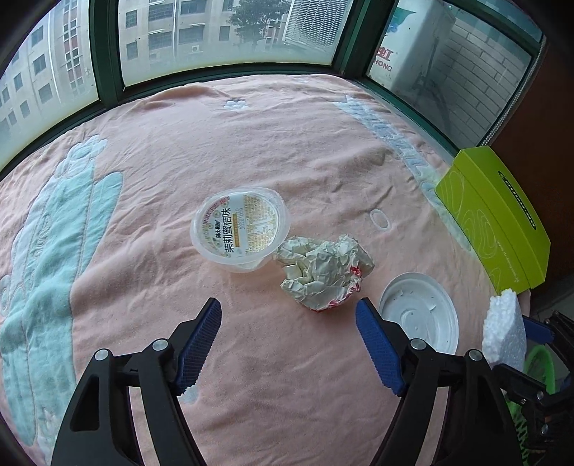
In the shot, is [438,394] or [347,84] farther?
[347,84]

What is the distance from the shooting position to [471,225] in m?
0.228

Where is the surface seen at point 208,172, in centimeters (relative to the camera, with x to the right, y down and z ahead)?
(-8.0, -7.3, 20.9)

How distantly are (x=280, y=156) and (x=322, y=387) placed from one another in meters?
0.231

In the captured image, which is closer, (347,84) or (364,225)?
(364,225)

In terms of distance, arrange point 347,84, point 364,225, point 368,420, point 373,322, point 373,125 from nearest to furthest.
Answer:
point 373,322 → point 368,420 → point 364,225 → point 373,125 → point 347,84

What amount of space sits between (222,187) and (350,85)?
0.472 m

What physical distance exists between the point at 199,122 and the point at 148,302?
0.240m

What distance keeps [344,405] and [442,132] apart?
2.005 ft

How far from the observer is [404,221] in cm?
22.4

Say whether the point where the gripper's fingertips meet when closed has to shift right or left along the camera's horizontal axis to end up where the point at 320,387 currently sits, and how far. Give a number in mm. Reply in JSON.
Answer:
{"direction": "right", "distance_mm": 24}

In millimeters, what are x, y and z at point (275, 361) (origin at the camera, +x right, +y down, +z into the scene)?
(-8, 80, 136)

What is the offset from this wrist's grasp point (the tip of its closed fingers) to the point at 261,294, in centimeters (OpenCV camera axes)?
(-1.8, 0.3, 2.8)

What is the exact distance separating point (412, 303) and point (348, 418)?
11.5 centimetres

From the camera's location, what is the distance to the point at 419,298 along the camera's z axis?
7.01 inches

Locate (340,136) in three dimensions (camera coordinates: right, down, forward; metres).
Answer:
(0.079, -0.157, 0.288)

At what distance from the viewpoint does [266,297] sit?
0.158 m

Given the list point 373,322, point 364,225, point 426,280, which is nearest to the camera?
point 373,322

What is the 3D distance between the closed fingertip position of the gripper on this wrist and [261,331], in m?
0.035

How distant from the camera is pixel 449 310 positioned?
0.518 ft

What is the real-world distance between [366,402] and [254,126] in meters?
0.326

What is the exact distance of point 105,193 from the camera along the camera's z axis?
175mm

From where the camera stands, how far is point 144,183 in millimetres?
189

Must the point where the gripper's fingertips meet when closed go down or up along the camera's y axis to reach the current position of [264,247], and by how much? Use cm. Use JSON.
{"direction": "up", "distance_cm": 3.2}

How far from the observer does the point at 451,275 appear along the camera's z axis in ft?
0.654

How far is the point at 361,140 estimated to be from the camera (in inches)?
11.58

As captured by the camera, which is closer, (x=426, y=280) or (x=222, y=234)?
(x=222, y=234)
